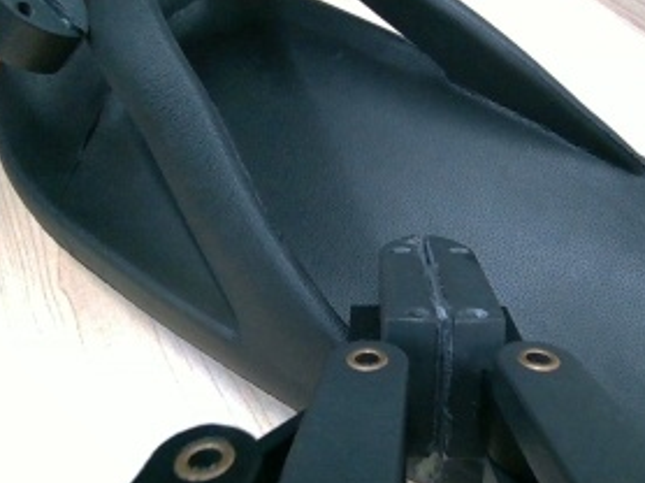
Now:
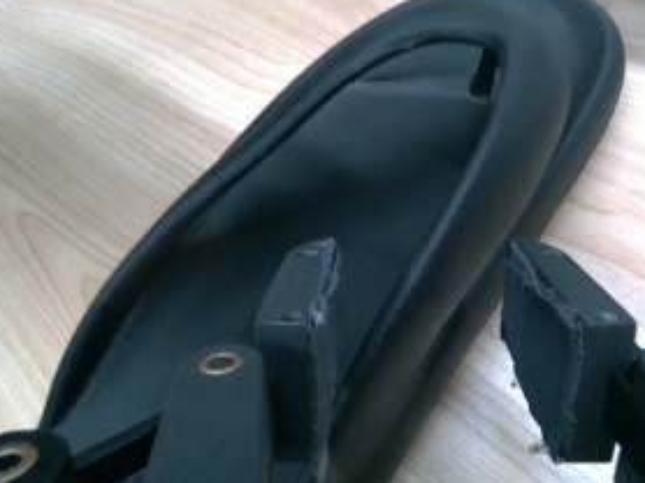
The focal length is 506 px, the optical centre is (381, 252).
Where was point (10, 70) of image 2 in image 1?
out of view
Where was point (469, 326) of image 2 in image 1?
hidden
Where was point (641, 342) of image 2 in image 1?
out of view
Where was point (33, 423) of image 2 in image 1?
out of view
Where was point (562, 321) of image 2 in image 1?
on the gripper
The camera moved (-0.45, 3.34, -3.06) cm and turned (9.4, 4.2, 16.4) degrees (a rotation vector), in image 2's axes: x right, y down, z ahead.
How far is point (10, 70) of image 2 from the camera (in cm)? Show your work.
Match in image 1: out of view, so can't triangulate
Depth by eye ≈ 28.4 cm
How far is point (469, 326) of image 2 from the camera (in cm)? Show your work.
Match in image 1: hidden, so can't triangulate
Depth by eye ≈ 13.3 cm
